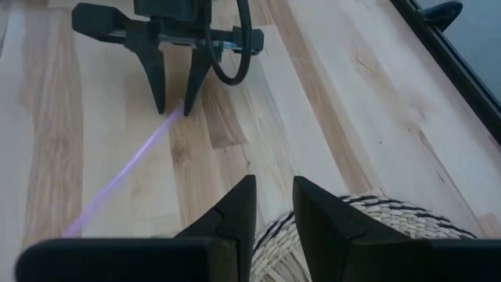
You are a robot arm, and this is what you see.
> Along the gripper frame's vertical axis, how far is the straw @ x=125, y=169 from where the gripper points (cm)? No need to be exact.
Move the gripper 6 centimeters down.
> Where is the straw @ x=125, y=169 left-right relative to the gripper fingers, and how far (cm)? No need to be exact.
Should be 14 centimeters left.
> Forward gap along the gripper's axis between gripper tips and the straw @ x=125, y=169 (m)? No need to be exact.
Close to 0.14 meters.
